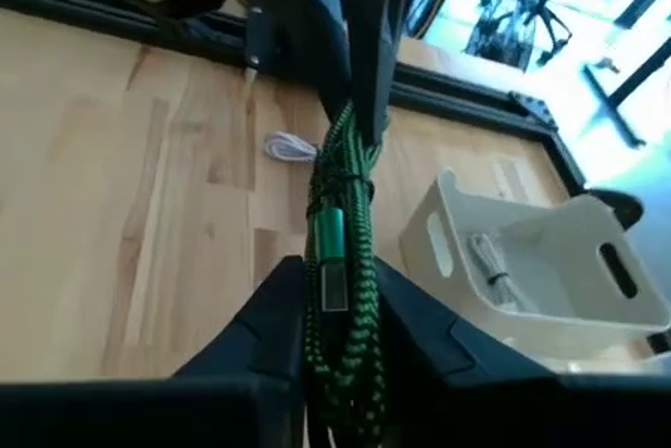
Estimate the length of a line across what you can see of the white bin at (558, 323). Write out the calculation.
Real size ≈ 21.8 cm
Edges: (401, 246), (659, 293)
Apparent size = √((659 - 401)² + (293 - 246)²) = 262 px
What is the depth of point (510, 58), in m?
2.609
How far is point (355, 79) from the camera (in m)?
0.166
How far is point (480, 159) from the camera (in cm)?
59.3
